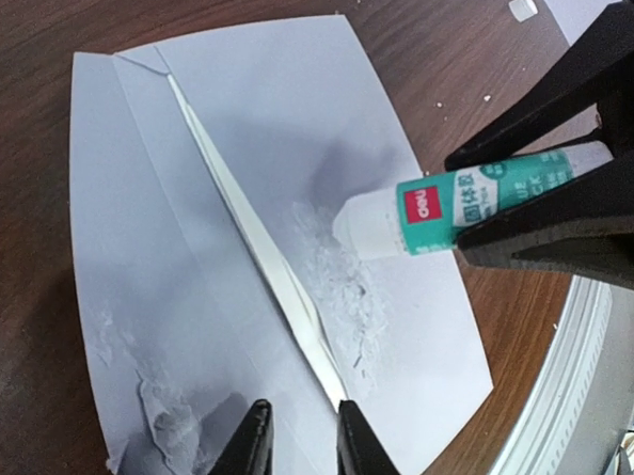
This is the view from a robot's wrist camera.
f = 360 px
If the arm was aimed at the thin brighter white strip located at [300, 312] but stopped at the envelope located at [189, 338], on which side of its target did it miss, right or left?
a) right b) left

b

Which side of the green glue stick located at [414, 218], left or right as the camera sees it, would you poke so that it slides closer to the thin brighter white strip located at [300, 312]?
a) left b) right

b

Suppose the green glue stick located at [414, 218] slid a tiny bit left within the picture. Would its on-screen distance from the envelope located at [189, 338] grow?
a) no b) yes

a

